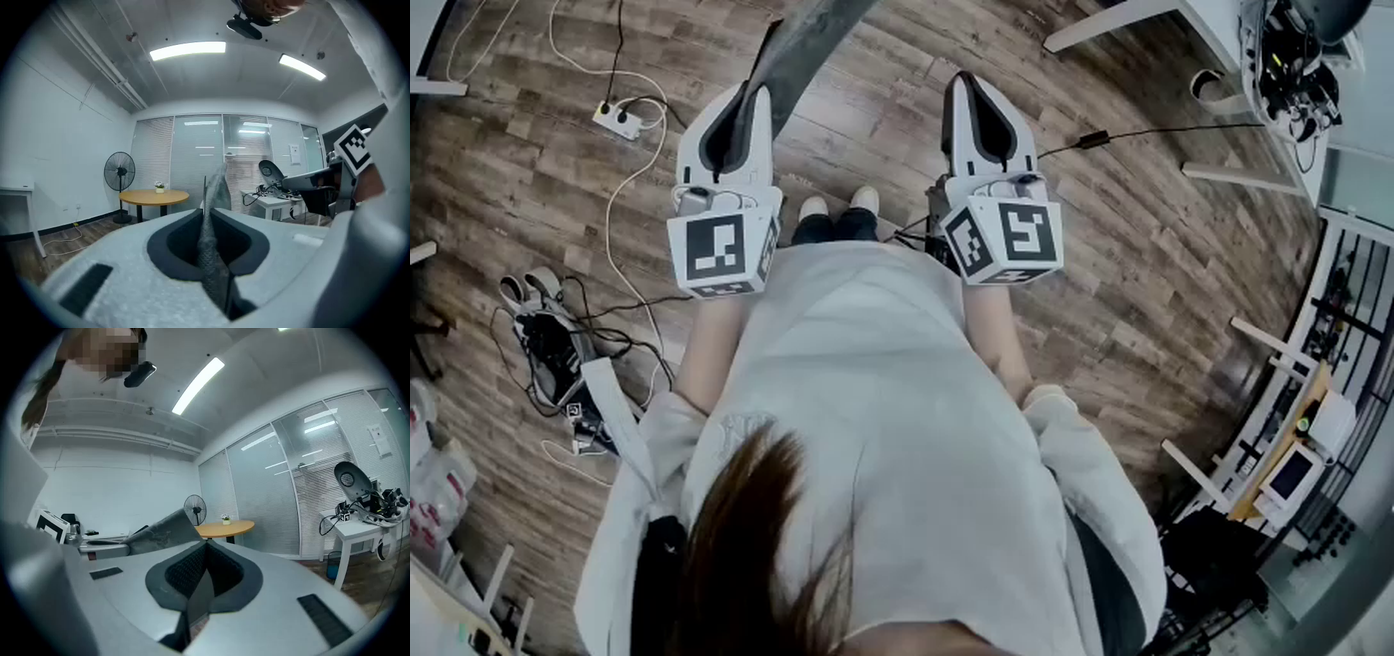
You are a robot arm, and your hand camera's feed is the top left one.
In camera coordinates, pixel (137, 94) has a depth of 1.67 m.
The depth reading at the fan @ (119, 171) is 1.56 m.
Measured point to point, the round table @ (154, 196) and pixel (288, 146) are 2.89 m apart.
